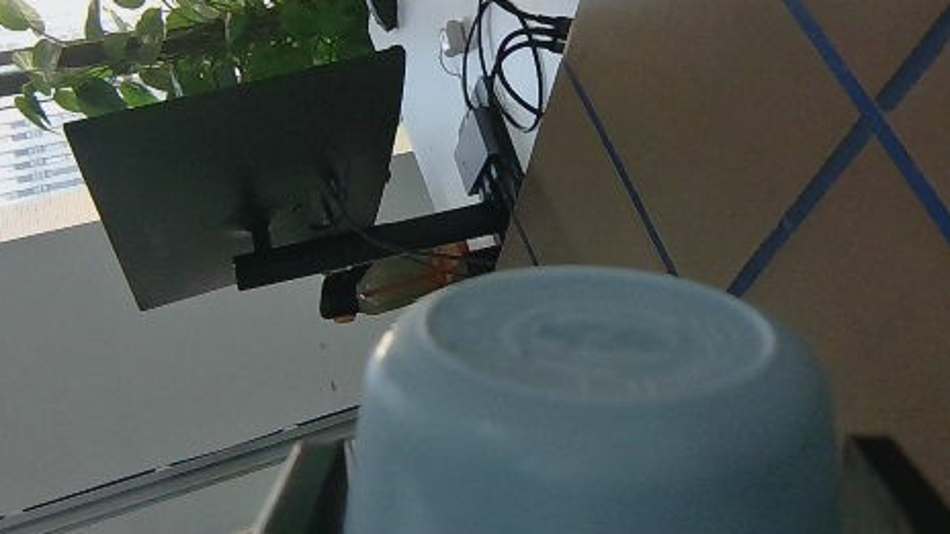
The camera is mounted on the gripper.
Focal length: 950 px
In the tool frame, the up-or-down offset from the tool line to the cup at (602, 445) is 22 millimeters up.
